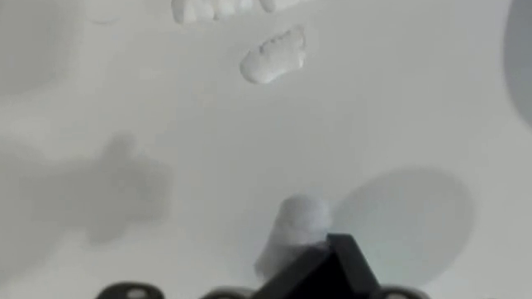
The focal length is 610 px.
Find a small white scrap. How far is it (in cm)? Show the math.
Pixel: (275, 59)
Endpoints: (242, 73), (305, 44)
Size in the image = sqrt((305 - 242)^2 + (73 - 44)^2) = 69 px
True size: about 3.2 cm
Depth = focal length * true size / size in the image = 610 * 3.2 / 69 = 28.3 cm
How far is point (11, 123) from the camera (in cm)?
27.3
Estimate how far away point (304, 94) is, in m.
0.294
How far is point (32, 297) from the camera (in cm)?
33.3
